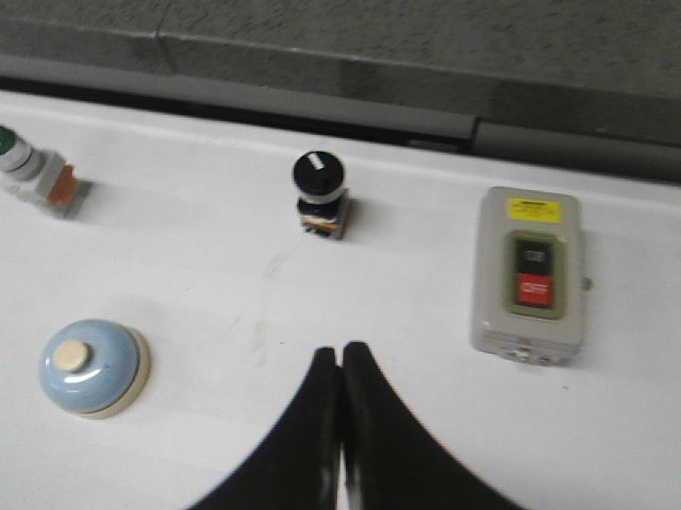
The surface at <73, 234> lies at a distance from the surface at <281, 332> of about 7.1 inches.
In camera coordinates, the surface at <281, 332> has a depth of 14.0 inches.
Ranking the surface at <73, 234> and the surface at <365, 387> by depth, the farther comes out as the surface at <73, 234>.
Subtracting the depth of the surface at <352, 407> from that of the surface at <610, 44> gives 9.5 inches.
Taking depth into account, the surface at <610, 44> and the surface at <365, 387> are 12.8 inches apart.
